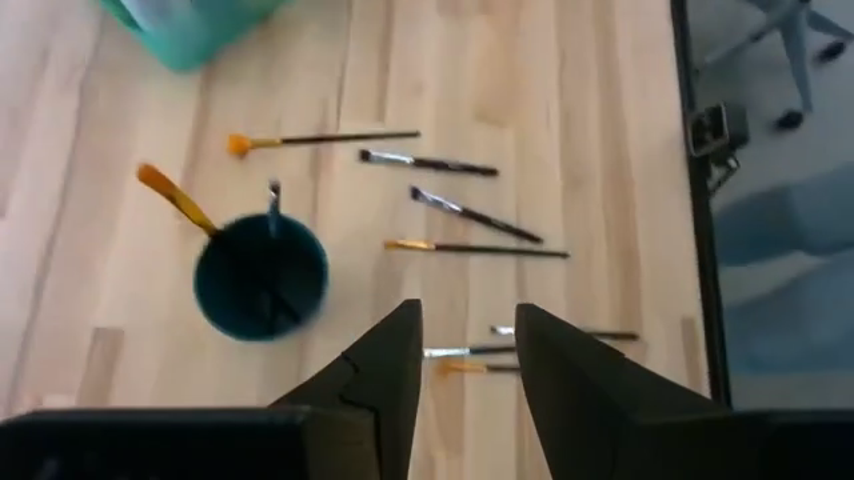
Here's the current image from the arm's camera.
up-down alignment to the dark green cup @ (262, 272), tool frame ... 8.1 centimeters down.
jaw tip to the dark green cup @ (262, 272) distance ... 26.9 centimeters.
